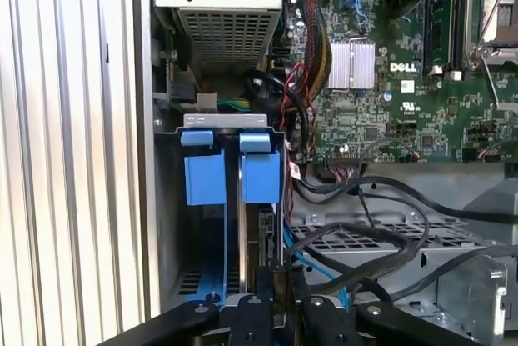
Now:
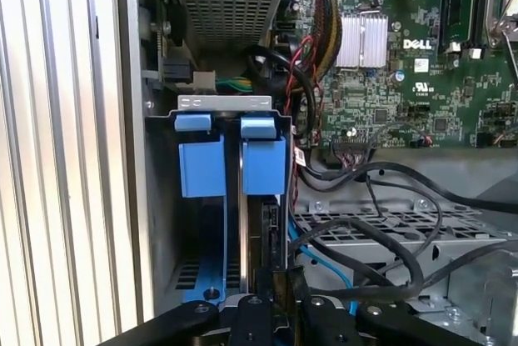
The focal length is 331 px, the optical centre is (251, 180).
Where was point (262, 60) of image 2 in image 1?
[260, 82]
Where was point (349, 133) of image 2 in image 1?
[341, 149]
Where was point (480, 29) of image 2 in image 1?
[460, 53]
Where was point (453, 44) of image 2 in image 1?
[435, 67]
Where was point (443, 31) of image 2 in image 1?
[426, 55]
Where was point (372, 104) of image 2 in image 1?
[363, 122]
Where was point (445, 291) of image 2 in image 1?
[435, 297]
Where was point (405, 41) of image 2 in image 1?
[392, 64]
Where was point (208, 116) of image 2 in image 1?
[211, 132]
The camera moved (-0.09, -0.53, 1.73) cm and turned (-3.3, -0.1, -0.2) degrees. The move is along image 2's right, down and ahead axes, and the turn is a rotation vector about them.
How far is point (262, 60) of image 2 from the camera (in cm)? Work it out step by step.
Same point in image 1: (260, 82)
Lens distortion: small
Without the rotation = (260, 82) rotated by (3.3, 0.1, 0.2) degrees = (261, 61)
Parallax in x = 261 - 262 = -1 px, too small to triangulate
Estimated depth ≈ 26.5 cm
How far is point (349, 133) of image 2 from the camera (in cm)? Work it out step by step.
Same point in image 1: (341, 149)
Lens distortion: small
Without the rotation = (341, 149) rotated by (3.3, 0.1, 0.2) degrees = (342, 130)
Parallax in x = 342 - 349 = -7 px, too small to triangulate
Estimated depth ≈ 28.8 cm
